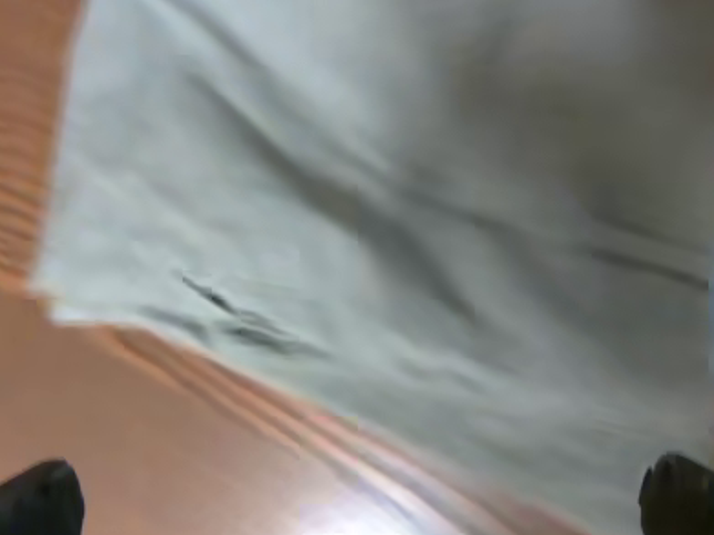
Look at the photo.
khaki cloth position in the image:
(377, 187)
